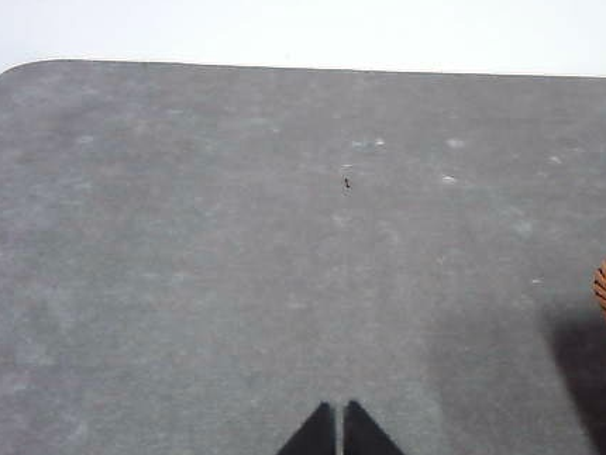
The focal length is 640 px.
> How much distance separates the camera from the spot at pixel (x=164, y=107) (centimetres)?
61.9 centimetres from the camera.
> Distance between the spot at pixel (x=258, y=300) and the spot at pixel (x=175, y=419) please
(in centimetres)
Somewhere around 9.1 centimetres.
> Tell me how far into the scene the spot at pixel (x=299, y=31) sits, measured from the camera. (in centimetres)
The camera is 71.8 centimetres from the spot at pixel (x=299, y=31).
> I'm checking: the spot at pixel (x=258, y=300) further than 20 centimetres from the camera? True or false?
true
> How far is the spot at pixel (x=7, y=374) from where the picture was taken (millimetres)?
Estimated at 305 millimetres.
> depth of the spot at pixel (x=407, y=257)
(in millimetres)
Depth: 396 millimetres.
